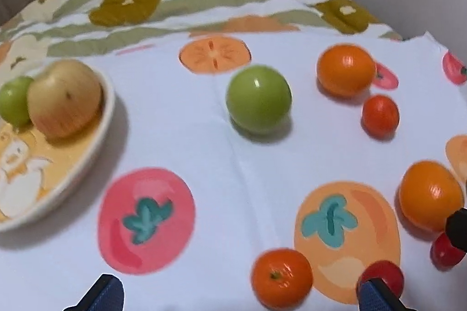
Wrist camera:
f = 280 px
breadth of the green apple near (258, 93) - 0.05 m
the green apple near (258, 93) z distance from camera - 0.20 m
